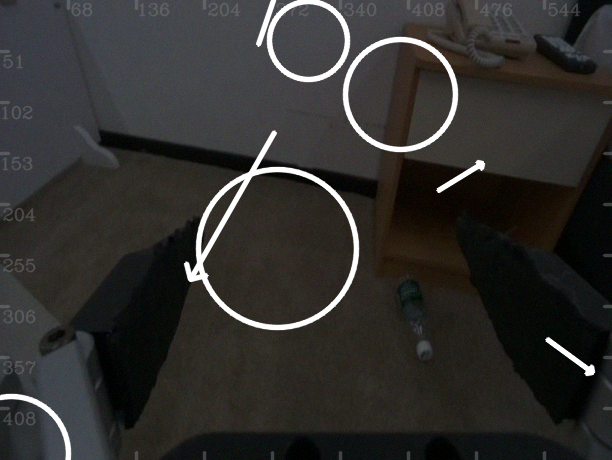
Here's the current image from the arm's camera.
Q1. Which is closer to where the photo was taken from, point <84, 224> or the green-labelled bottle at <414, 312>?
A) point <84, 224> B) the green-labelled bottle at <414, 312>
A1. B

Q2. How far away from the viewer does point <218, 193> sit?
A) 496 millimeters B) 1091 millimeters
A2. B

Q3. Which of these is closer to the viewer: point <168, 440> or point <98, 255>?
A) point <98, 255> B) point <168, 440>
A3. B

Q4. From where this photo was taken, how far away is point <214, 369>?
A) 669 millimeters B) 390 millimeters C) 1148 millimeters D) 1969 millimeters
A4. A

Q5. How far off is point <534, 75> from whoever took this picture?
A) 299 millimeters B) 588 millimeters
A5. B

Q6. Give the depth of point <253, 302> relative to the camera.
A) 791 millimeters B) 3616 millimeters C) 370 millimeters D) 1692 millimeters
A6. A

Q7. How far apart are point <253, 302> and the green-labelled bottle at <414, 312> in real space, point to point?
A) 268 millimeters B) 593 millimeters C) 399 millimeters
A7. C

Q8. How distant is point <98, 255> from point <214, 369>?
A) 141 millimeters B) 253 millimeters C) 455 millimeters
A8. C

